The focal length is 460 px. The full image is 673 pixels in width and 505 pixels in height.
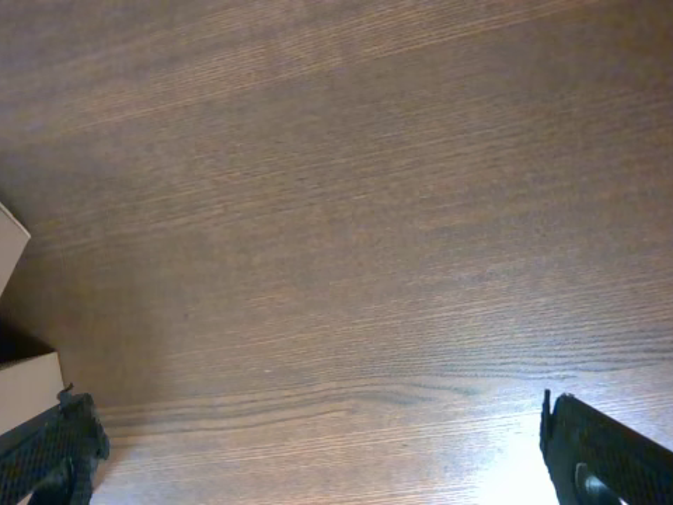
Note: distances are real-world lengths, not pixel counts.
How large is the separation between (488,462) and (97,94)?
0.44 metres

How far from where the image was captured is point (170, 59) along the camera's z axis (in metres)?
0.37

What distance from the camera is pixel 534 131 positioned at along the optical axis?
0.35 m

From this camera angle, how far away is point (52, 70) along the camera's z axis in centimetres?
38.2

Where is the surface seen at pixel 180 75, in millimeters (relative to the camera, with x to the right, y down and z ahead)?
(-130, -147, 372)

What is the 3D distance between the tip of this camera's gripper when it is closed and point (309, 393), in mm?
289

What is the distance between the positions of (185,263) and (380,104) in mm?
205

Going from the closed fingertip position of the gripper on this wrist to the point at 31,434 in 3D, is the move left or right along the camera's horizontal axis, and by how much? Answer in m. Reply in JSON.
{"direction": "left", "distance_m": 0.047}

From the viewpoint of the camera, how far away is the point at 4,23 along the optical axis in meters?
0.38

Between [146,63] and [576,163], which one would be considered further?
[146,63]

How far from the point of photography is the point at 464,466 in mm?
363

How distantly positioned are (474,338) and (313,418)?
0.476 feet

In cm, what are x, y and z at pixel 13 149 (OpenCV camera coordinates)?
(-28.3, -9.0, 38.8)

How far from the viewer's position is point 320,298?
36.9cm

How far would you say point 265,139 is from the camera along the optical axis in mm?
368

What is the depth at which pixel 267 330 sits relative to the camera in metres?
0.37

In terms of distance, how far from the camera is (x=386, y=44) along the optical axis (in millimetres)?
357

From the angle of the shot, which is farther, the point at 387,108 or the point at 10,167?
the point at 10,167

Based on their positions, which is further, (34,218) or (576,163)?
(34,218)

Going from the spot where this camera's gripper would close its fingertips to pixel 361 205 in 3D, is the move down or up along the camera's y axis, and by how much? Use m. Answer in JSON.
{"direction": "up", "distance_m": 0.072}

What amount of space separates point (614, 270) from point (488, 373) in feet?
0.41

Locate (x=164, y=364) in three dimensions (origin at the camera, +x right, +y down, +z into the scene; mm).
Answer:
(-146, 95, 382)

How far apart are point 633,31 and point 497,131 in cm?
12.1

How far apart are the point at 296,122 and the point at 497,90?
158 millimetres

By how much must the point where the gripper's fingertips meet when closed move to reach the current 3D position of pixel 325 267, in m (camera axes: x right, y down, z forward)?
(-0.006, -0.023, 0.273)
